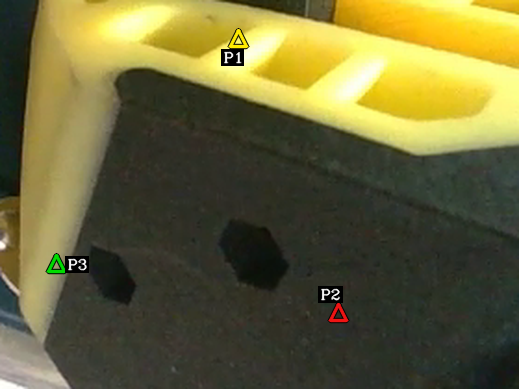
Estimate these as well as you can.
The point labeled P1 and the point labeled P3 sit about 2.8 cm from each other.
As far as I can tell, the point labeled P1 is 6.5 cm from the camera.
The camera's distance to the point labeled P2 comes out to 5.1 cm.
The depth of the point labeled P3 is 7.0 cm.
